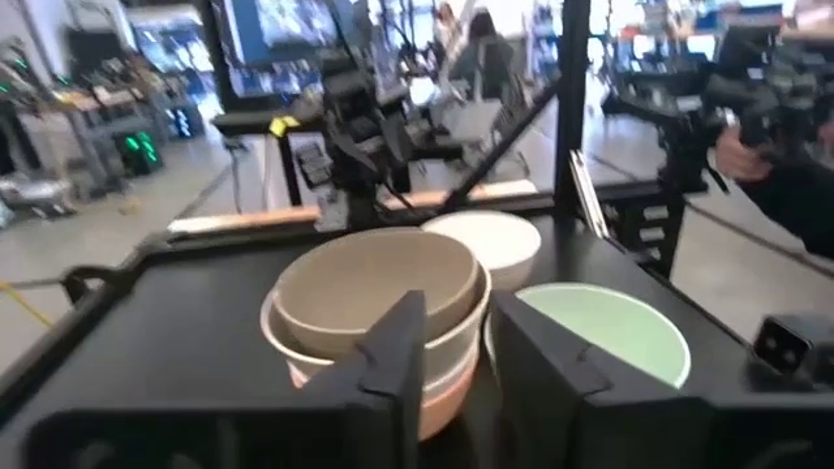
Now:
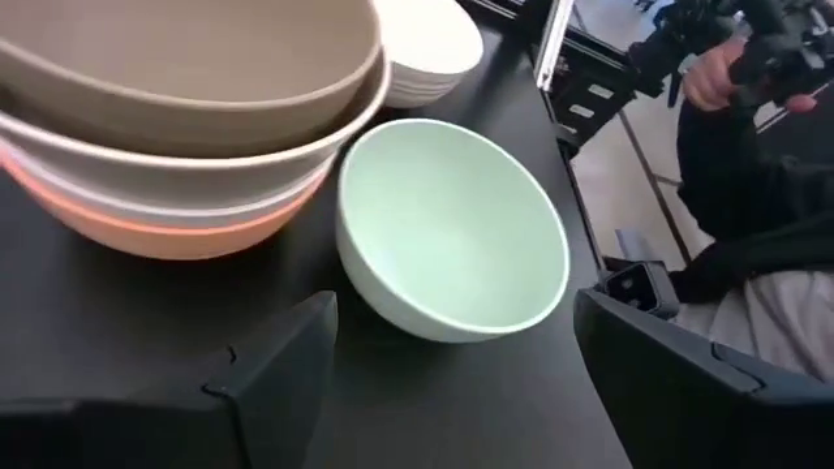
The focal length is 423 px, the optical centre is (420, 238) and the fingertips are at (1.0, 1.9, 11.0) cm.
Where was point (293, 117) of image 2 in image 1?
[442, 318]
